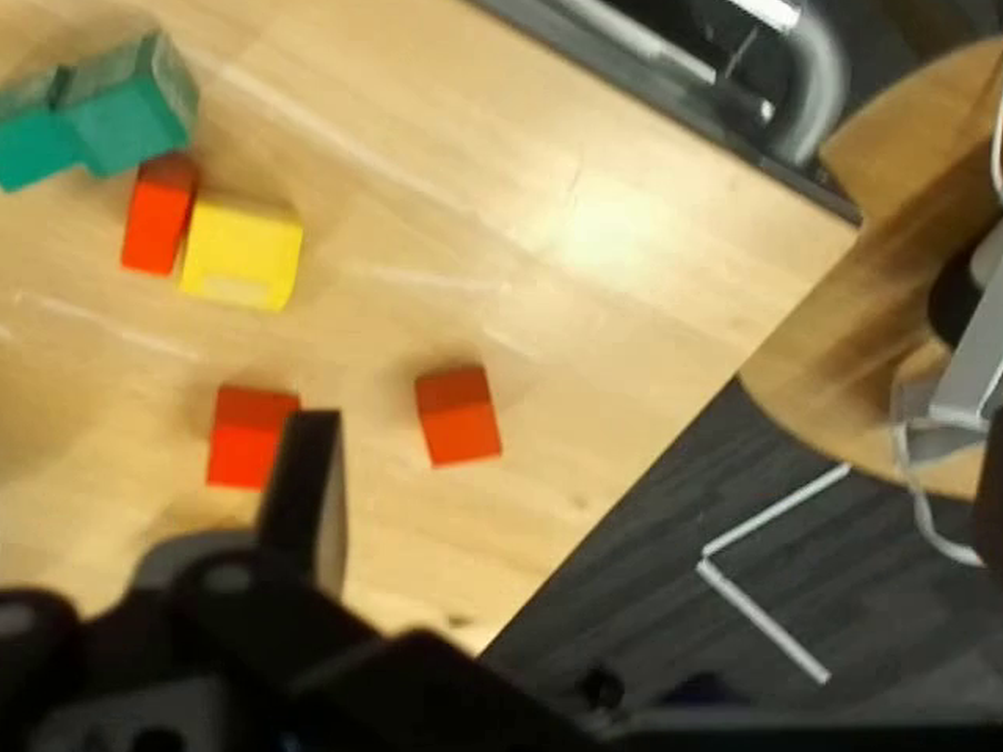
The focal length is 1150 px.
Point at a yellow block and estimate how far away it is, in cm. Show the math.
Pixel: (240, 261)
Endpoints: (185, 242), (296, 263)
Size in pixels = sqrt((296 - 185)**2 + (263 - 242)**2) = 113 px
Actual size ~ 4.1 cm
Depth = focal length * actual size / size in pixels = 1150 * 4.1 / 113 = 41.7 cm
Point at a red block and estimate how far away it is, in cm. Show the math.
Pixel: (255, 410)
Endpoints: (246, 488), (259, 392)
Size in pixels = sqrt((259 - 246)**2 + (488 - 392)**2) = 97 px
Actual size ~ 4.2 cm
Depth = focal length * actual size / size in pixels = 1150 * 4.2 / 97 = 49.8 cm
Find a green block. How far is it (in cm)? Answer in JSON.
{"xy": [129, 101], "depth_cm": 37.2}
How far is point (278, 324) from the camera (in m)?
0.486
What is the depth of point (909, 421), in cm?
68.1
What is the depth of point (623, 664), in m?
2.260
